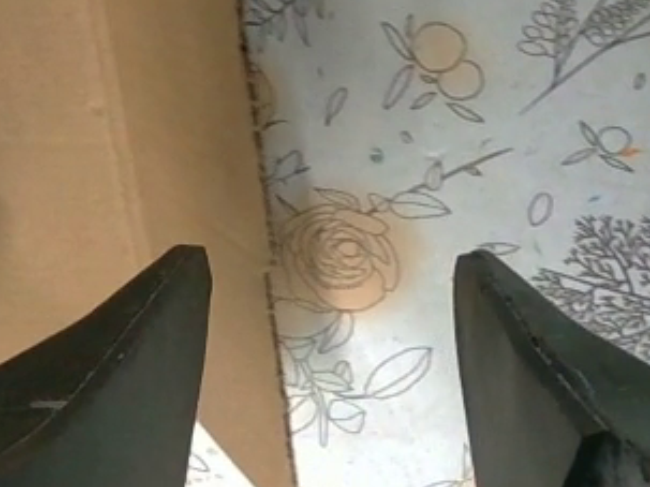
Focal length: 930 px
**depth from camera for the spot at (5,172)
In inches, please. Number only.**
8.6

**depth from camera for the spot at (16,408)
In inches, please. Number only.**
3.3

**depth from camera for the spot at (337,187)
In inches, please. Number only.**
7.6

